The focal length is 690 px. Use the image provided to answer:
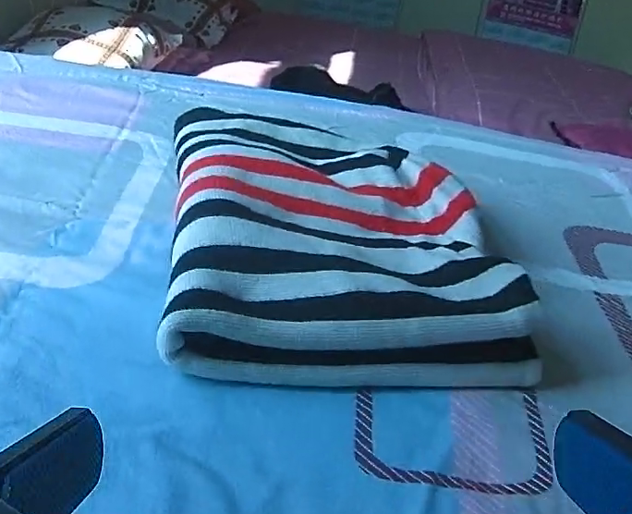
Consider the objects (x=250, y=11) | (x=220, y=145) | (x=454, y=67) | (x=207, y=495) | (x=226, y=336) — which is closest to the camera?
(x=207, y=495)

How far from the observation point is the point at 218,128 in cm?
53.1

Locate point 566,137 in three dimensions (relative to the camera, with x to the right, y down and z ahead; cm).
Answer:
(54.4, -26.0, 142.0)

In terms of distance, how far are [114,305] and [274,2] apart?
256.7 cm

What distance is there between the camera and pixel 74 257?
0.434 metres

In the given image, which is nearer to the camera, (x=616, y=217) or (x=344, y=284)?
(x=344, y=284)

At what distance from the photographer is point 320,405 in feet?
1.114

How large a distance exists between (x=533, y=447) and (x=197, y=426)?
167 mm

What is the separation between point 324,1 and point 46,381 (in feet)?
8.621

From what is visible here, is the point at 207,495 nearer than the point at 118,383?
Yes

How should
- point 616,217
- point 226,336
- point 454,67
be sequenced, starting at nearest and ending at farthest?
point 226,336
point 616,217
point 454,67

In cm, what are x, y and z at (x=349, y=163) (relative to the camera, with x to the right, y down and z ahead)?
(2.5, -6.9, 50.6)

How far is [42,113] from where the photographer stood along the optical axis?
0.622m

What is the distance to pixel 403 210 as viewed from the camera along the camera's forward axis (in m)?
0.455

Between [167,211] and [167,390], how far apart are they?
19.7 cm

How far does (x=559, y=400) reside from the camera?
0.363m

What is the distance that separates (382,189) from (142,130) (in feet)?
0.865

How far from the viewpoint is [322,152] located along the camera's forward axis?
0.523m

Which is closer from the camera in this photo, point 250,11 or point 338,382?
point 338,382

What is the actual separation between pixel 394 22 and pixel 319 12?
0.312 m

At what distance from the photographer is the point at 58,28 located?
4.288 feet

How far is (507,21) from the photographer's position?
2.685 m

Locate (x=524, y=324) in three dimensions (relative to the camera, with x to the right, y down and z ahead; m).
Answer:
(0.111, 0.036, 0.357)
